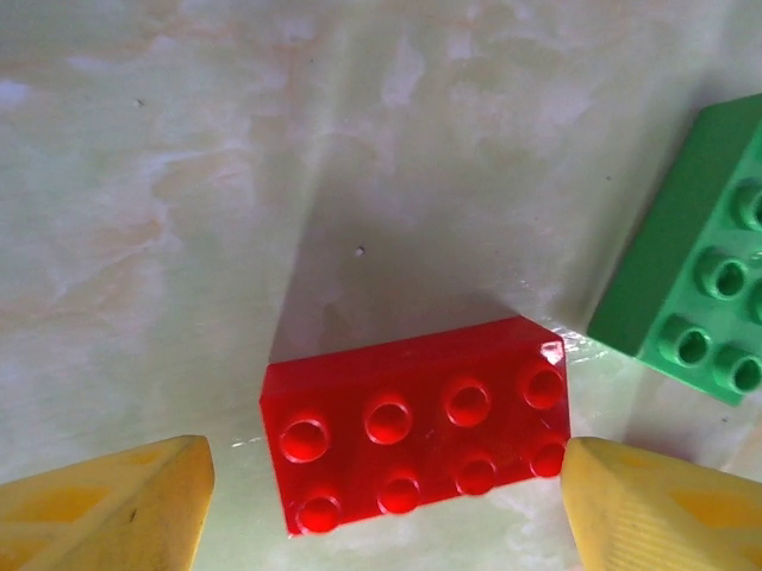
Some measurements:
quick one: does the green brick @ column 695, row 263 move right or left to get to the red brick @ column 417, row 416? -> left
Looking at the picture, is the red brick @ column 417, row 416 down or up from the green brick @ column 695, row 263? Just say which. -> down
